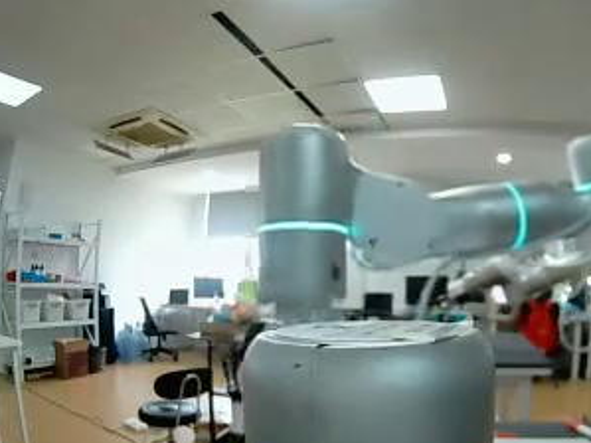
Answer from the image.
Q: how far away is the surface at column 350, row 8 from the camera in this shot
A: 7.6 ft
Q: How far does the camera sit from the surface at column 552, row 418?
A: 7.8 ft
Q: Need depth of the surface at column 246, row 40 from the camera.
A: 8.8 ft
